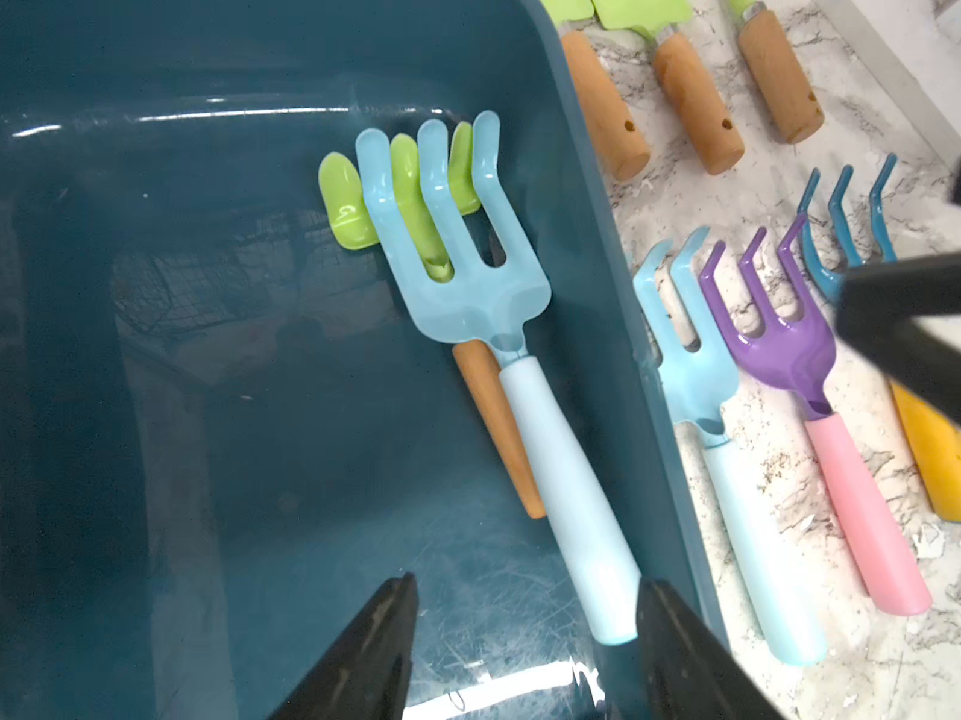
Prompt: How far is the wooden handle at (685, 78) from where the picture was taken?
Response: 24.2 cm.

Prompt: The wooden handle at (685, 78), length end to end?
Response: 8.4 cm.

Prompt: If I'm looking through this camera, how far away is the light blue hand rake at (697, 375)?
Response: 22.1 cm.

Prompt: what's the real distance the wooden handle at (685, 78) to the light blue hand rake at (697, 375)
Response: 16.7 cm.

